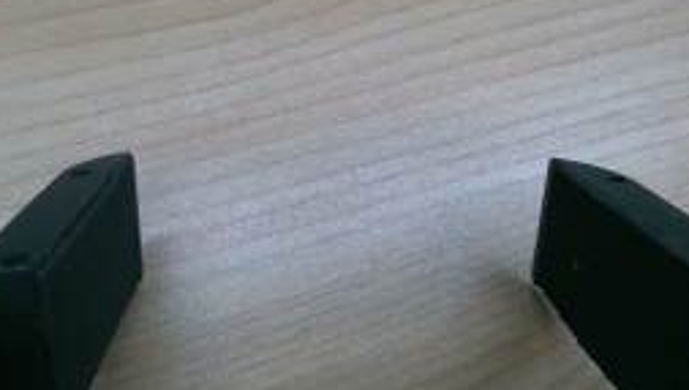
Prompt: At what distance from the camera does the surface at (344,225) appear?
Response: I'd estimate 11.6 centimetres.

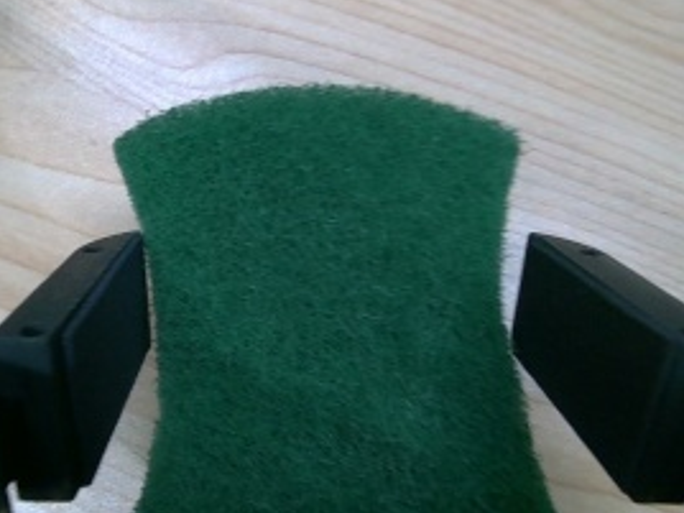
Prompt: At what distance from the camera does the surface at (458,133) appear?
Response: I'd estimate 10.1 centimetres.

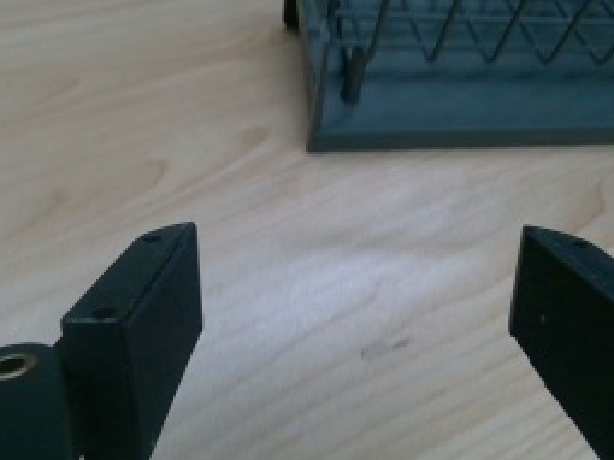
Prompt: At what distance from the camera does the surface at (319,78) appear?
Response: I'd estimate 22.2 centimetres.

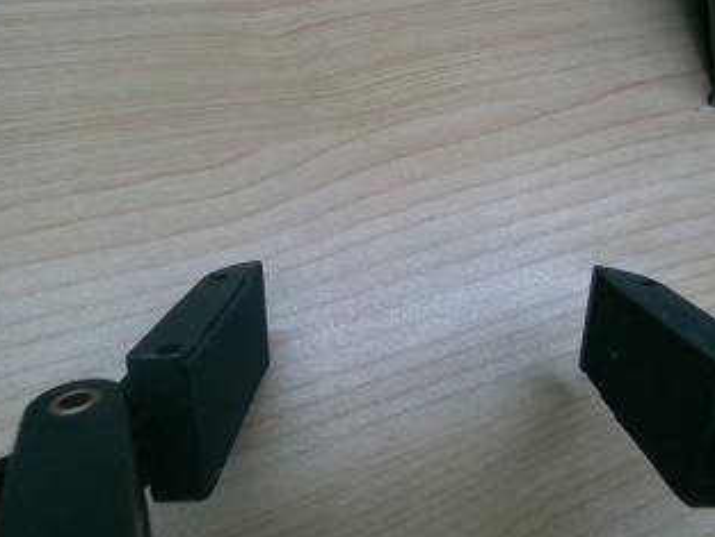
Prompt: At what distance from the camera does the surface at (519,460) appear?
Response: I'd estimate 10.1 centimetres.

